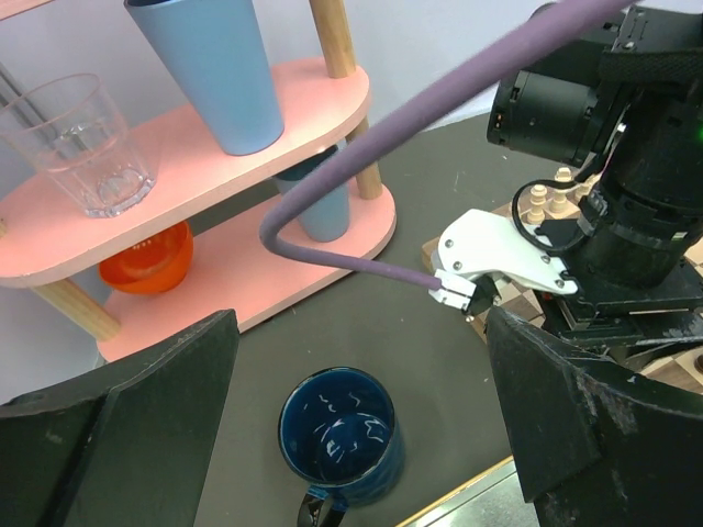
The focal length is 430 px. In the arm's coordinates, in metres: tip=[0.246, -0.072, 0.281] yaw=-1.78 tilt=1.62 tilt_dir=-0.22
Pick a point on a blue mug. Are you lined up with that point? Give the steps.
Blue mug: at (341, 439)
Spot straight below the gripper: (431, 512)
Offset right in the image ~ -0.072 m
Offset up in the image ~ 0.057 m
Image right, in the arm's axes = (cos(yaw), sin(yaw)) = (cos(-1.78), sin(-1.78)) = (-0.208, -0.978)
Image up, in the arm's axes = (-sin(yaw), cos(yaw)) = (0.978, -0.208)
Move = offset right * image right + offset up * image up = -0.072 * (-0.208, -0.978) + 0.057 * (0.978, -0.208) = (0.071, 0.059) m
New position = tip + move = (0.246, -0.072) + (0.071, 0.059) = (0.317, -0.013) m
Length of the move = sqrt(0.071**2 + 0.059**2) = 0.092 m
Lined up (within 0.02 m)? 0.092 >= 0.02, so no
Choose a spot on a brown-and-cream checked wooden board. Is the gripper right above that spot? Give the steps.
Brown-and-cream checked wooden board: at (674, 370)
Spot straight below the gripper: (431, 512)
Offset right in the image ~ 0.207 m
Offset up in the image ~ 0.088 m
Image right, in the arm's axes = (cos(yaw), sin(yaw)) = (cos(-1.78), sin(-1.78)) = (-0.208, -0.978)
Image up, in the arm's axes = (-sin(yaw), cos(yaw)) = (0.978, -0.208)
Move = offset right * image right + offset up * image up = 0.207 * (-0.208, -0.978) + 0.088 * (0.978, -0.208) = (0.043, -0.221) m
New position = tip + move = (0.246, -0.072) + (0.043, -0.221) = (0.289, -0.293) m
Length of the move = sqrt(0.043**2 + (-0.221)**2) = 0.225 m
Lined up (within 0.02 m)? 0.225 >= 0.02, so no
